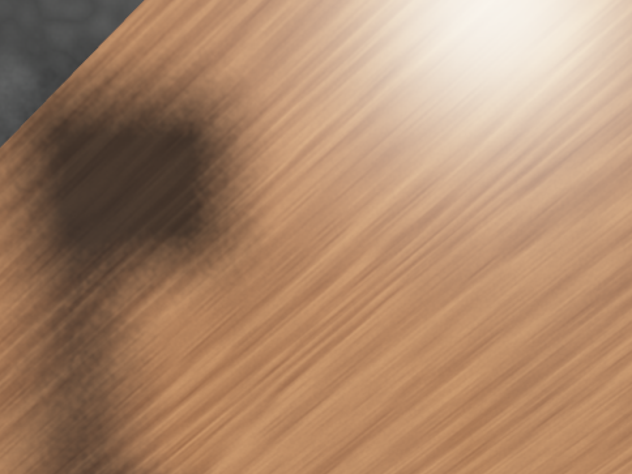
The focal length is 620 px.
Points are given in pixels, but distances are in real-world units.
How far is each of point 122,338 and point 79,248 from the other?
0.82 inches

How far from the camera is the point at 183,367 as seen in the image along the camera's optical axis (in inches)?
5.24

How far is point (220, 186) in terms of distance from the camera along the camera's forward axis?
124 millimetres

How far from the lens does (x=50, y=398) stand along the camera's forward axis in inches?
5.33

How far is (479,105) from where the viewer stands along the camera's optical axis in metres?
0.119

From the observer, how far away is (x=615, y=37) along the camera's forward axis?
0.115m

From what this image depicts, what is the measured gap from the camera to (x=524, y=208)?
0.404 ft

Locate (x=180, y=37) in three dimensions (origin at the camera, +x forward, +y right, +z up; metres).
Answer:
(0.118, -0.025, 0.037)

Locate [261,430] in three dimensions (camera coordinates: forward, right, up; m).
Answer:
(0.136, -0.012, -0.043)

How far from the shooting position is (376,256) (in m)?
0.126

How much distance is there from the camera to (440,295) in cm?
12.8

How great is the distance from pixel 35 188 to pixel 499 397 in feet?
0.346

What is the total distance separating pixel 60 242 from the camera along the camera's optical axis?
127 millimetres

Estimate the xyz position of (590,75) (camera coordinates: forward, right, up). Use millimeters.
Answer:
(117, 52, 31)
